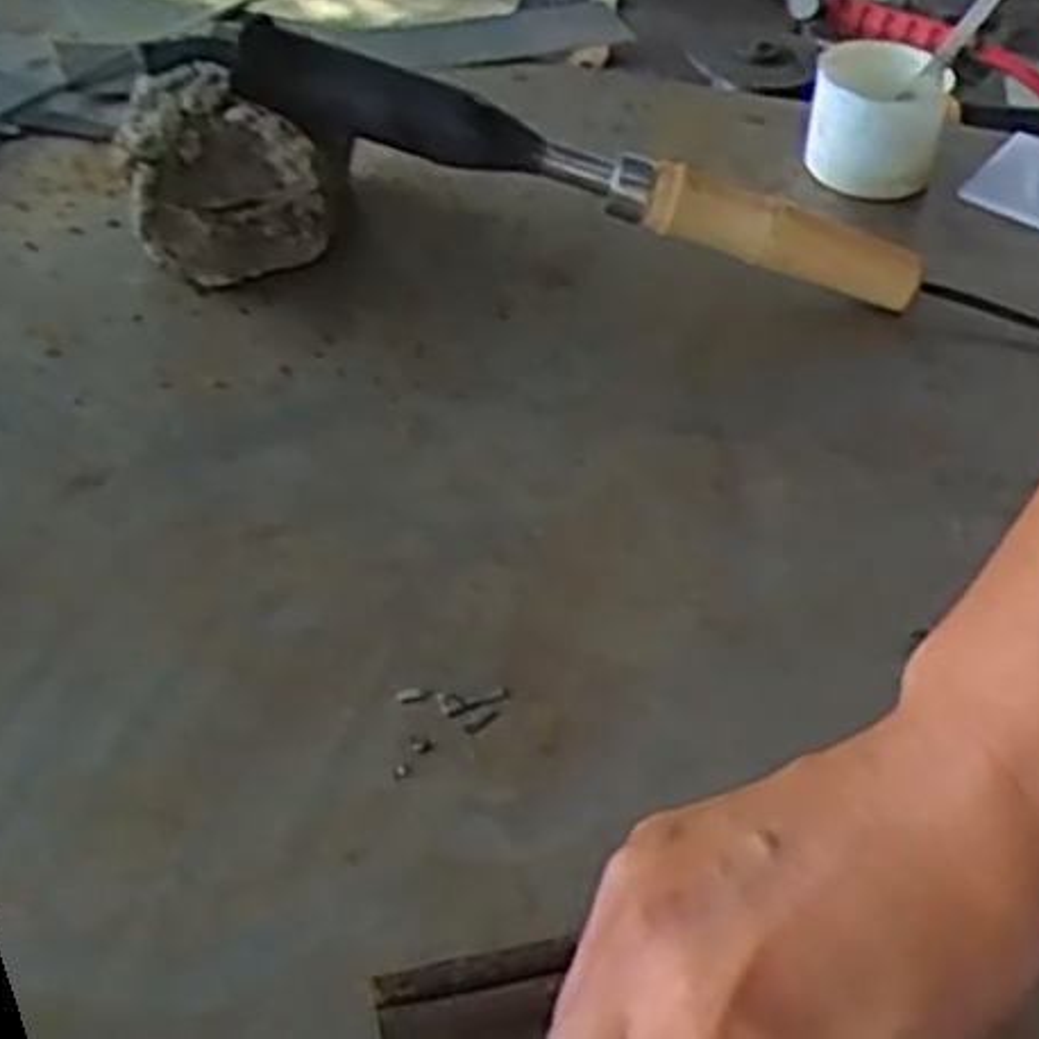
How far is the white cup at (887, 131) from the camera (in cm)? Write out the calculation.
Edge pixels: (877, 40), (877, 202)
Real size across the view: about 8.0 cm
Size in the image = 202 - 40 = 162 px
Focal length: about 1490 px
Depth = focal length * real size / size in the image = 1490 * 8.0 / 162 = 73.6 cm
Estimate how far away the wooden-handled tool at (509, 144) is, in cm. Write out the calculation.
Edge pixels: (236, 52), (917, 294)
Real size across the view: about 29.9 cm
Size in the image = sqrt((917 - 236)^2 + (294 - 52)^2) = 723 px
Depth = focal length * real size / size in the image = 1490 * 29.9 / 723 = 61.6 cm
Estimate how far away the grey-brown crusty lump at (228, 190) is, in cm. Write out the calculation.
Edge pixels: (123, 176), (343, 176)
Real size across the view: about 9.1 cm
Size in the image = 343 - 123 = 220 px
Depth = focal length * real size / size in the image = 1490 * 9.1 / 220 = 61.6 cm
